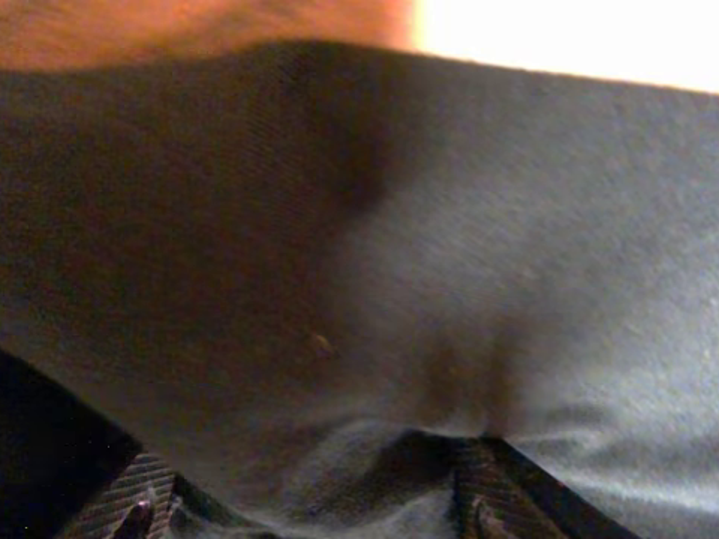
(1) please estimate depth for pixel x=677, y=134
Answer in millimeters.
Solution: Around 70 mm.
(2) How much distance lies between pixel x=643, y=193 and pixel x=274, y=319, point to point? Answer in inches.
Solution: Around 2.3 in.
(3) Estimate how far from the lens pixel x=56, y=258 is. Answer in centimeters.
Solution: Around 6.9 cm.
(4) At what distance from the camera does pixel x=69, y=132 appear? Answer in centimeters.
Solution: Around 6.5 cm.
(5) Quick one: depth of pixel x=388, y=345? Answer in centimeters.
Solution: Around 8.0 cm.
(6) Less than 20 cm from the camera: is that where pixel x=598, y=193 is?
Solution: Yes.
